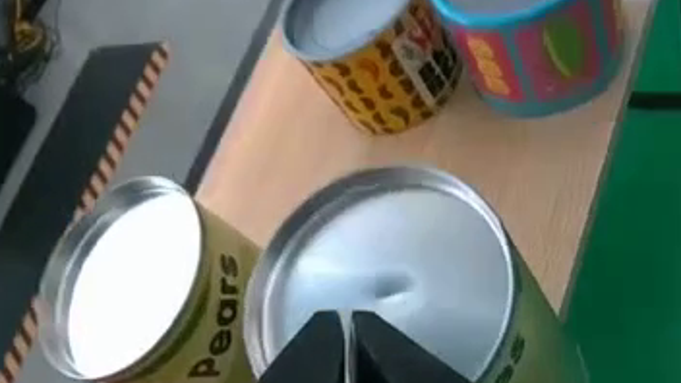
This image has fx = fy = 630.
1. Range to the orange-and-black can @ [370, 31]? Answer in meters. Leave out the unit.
0.246
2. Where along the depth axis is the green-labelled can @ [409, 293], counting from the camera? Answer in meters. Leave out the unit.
0.143
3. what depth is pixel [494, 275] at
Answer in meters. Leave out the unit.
0.137
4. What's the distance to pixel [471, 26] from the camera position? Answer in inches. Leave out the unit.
8.9
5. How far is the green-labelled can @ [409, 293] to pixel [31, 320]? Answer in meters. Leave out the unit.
2.037
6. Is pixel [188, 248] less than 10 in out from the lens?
yes
